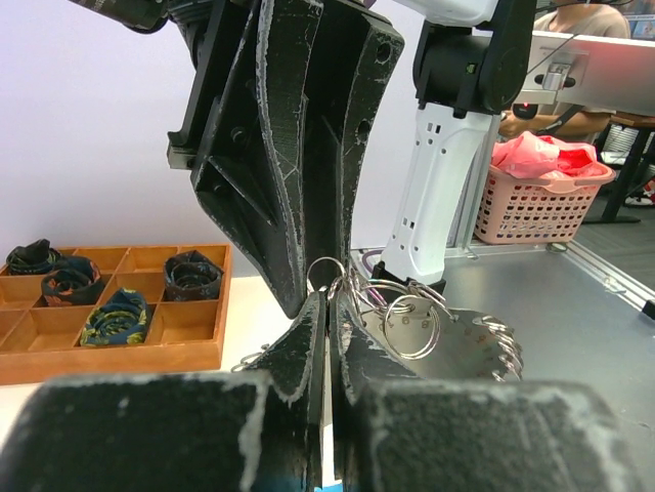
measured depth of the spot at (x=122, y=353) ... 485 mm
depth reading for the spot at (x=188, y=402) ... 32 mm
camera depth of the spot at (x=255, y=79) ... 153 mm
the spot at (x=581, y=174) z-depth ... 801 mm
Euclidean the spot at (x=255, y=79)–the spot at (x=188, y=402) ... 144 mm
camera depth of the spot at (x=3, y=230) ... 653 mm
